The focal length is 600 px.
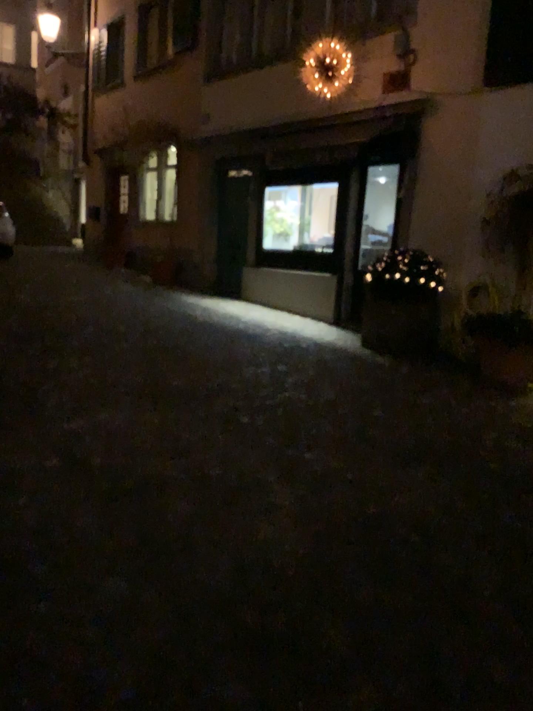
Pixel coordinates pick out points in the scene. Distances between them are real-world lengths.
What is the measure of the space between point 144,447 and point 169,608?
4.81 ft

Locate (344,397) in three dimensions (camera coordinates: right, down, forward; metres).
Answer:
(0.64, 0.40, 4.81)

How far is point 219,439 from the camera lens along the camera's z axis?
3.73 metres

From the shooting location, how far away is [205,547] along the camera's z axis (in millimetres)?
2521

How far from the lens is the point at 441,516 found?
291 cm

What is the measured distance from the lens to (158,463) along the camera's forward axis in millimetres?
3285

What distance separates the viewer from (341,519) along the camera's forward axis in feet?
9.32

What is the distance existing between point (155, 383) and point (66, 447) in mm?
1347

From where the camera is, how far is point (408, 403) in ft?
15.7

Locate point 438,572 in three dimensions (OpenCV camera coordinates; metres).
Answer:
(0.70, 0.91, 2.43)

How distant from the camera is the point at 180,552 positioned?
2471 millimetres

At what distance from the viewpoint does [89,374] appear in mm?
4773

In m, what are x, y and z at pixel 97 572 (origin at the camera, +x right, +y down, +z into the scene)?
(-0.64, 0.85, 2.27)

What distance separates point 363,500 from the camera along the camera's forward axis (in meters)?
3.05

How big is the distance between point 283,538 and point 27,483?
1285mm
